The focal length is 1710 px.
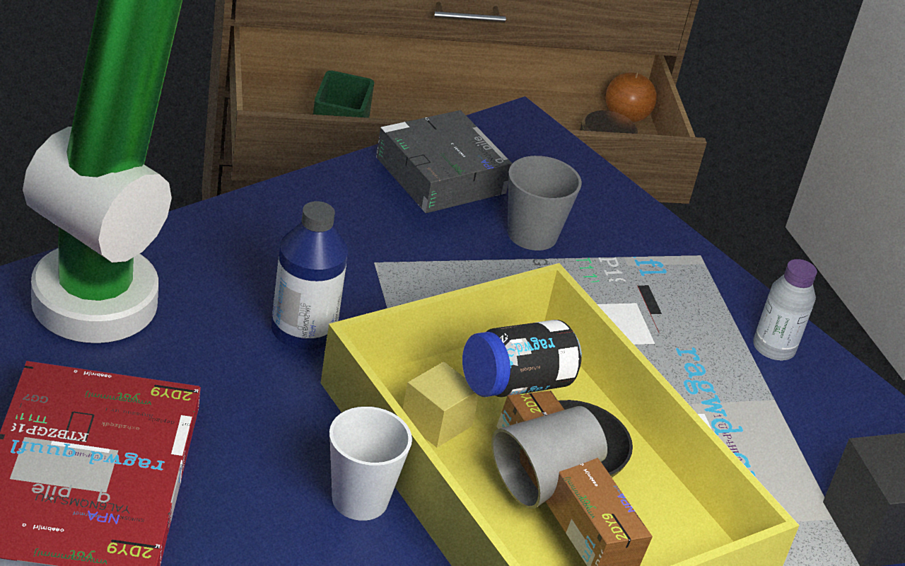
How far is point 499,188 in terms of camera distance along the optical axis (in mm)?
1906

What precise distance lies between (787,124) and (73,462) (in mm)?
2257

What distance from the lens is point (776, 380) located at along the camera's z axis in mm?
1738

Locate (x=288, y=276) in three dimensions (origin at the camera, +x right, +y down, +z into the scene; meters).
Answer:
(-0.155, -0.006, 1.619)

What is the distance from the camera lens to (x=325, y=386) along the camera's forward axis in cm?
162.4

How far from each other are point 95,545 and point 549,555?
391 mm

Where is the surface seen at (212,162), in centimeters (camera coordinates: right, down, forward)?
(-36.8, -18.5, 262.6)

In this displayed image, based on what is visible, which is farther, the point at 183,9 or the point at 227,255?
the point at 183,9

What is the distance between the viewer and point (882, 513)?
4.957 feet

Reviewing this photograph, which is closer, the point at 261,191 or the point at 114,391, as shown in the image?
the point at 114,391

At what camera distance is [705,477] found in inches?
61.54

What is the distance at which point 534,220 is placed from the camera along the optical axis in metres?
1.813

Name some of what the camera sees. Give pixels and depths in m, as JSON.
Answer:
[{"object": "bottle", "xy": [309, 279], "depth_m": 1.611}, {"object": "cup", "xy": [539, 200], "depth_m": 1.791}]

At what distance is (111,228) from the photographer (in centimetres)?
154.4

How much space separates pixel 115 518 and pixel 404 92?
4.244 feet

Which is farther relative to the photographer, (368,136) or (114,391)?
(368,136)

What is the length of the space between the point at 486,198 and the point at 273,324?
34.3cm

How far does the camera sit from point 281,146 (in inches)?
92.42
